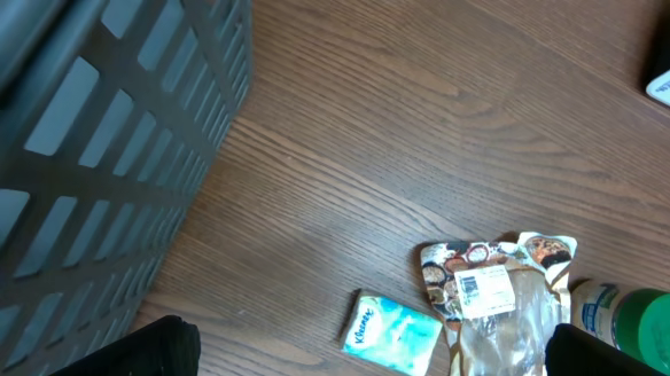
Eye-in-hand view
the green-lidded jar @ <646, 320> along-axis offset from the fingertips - 15 centimetres
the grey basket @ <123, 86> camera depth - 12 centimetres
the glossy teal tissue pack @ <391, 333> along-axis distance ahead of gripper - 16 centimetres
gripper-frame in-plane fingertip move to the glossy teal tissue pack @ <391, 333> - 2 centimetres right, 16 centimetres down
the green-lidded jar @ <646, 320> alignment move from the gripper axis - 22 centimetres right, 13 centimetres down
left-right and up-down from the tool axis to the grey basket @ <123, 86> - 8 centimetres left, 5 centimetres up
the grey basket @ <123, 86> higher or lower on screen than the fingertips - higher
